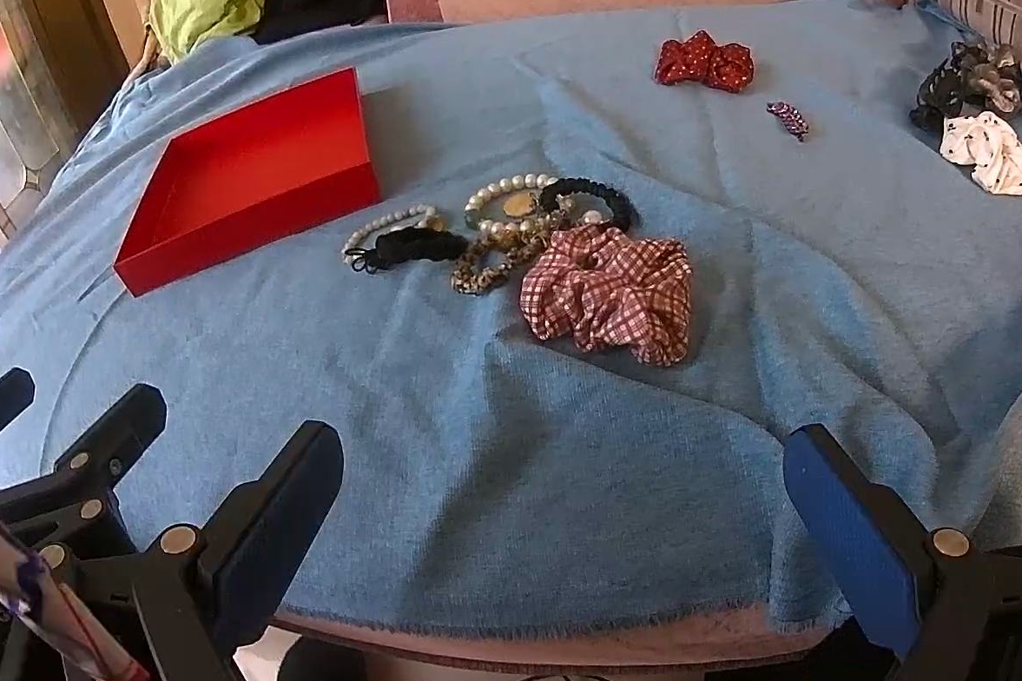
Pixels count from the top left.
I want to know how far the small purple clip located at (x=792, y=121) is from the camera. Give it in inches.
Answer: 15.1 inches or so.
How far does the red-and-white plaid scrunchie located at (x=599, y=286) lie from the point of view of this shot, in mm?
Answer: I'd estimate 246 millimeters.
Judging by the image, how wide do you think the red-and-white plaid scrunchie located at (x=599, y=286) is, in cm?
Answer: 8.1 centimeters
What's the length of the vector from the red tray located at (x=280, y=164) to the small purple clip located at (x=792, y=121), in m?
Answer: ~0.452 meters
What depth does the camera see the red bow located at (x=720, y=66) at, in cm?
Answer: The camera is 43.2 centimeters from the red bow located at (x=720, y=66).
